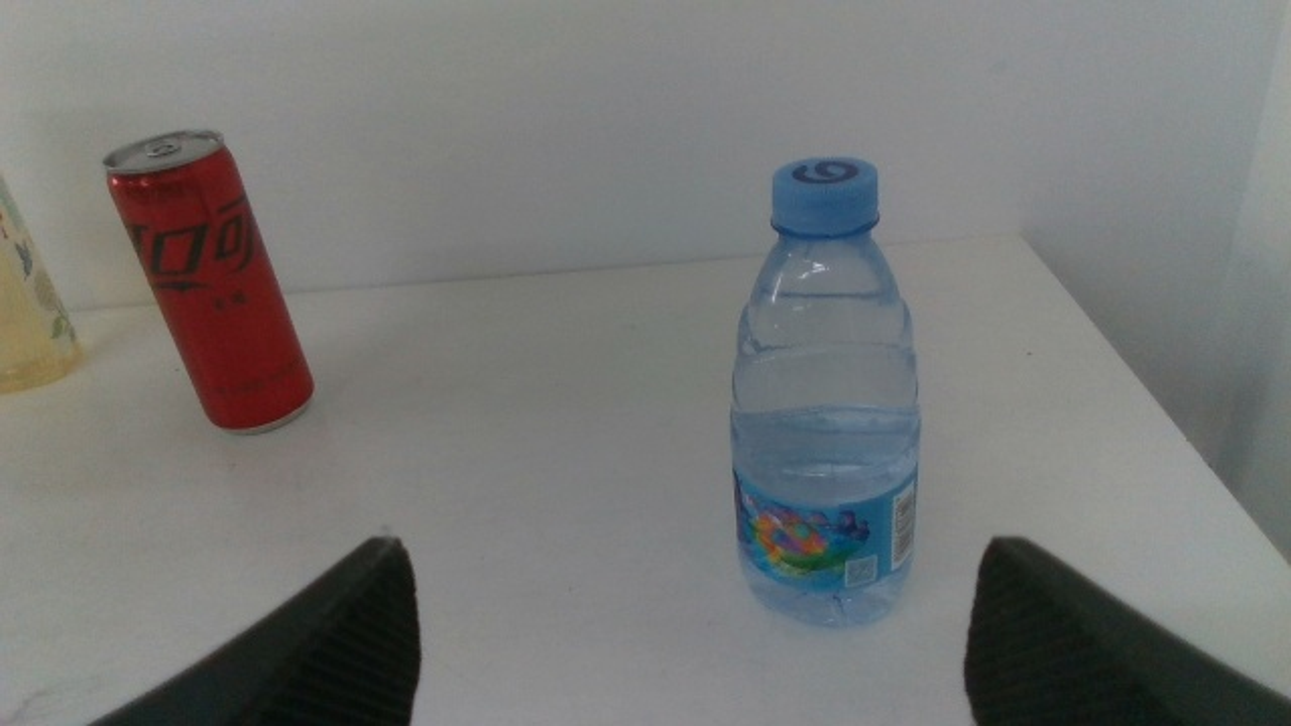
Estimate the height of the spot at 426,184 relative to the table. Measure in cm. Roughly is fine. 7
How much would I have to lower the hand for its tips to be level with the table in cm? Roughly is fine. 17
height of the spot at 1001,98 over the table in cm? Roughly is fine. 9
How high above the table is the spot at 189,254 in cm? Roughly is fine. 10
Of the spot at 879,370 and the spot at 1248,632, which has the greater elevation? spot at 879,370
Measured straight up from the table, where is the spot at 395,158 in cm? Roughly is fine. 9
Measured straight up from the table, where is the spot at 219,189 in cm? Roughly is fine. 13
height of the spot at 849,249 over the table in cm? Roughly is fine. 15
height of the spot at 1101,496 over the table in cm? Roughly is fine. 0
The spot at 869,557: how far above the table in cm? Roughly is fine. 4
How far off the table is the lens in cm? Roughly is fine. 25
